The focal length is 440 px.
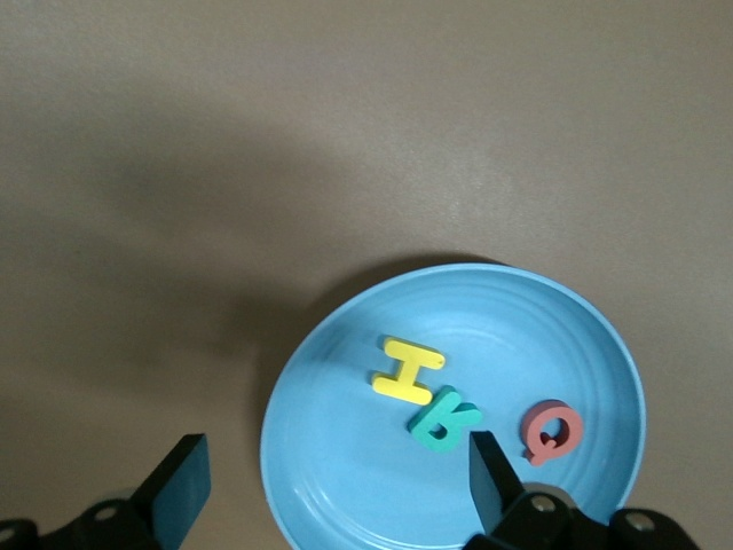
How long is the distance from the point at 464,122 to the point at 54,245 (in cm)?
20.5

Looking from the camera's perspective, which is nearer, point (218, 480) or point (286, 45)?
point (286, 45)

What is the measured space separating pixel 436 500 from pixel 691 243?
198 millimetres

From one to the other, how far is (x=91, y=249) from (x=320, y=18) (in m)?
0.152

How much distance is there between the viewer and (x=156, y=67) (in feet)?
0.646

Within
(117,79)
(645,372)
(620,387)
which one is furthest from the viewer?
(645,372)

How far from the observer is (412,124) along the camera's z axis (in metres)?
0.212

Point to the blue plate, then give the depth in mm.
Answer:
(345, 460), 237 mm

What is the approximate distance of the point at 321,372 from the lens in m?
0.222

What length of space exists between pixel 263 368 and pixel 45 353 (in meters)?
0.108

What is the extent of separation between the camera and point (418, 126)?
0.212m

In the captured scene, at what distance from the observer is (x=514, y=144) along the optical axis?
0.218 metres

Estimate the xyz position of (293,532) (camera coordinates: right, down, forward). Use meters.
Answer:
(-0.039, 0.132, 0.226)

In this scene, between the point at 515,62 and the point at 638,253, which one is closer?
the point at 515,62

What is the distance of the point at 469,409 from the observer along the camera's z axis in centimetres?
23.1

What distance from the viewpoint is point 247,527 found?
248mm

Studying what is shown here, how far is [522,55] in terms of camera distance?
210 mm

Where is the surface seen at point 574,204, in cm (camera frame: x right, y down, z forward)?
(10.6, -3.7, 22.7)
